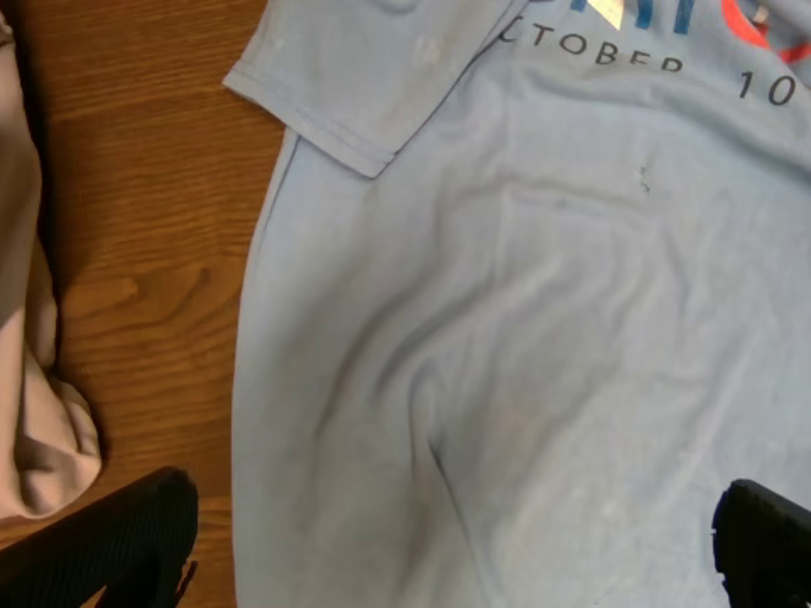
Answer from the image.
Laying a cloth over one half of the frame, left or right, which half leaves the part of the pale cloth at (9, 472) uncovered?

right

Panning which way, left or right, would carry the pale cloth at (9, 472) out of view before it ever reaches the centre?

right

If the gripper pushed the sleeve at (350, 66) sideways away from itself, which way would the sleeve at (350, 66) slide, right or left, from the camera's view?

left

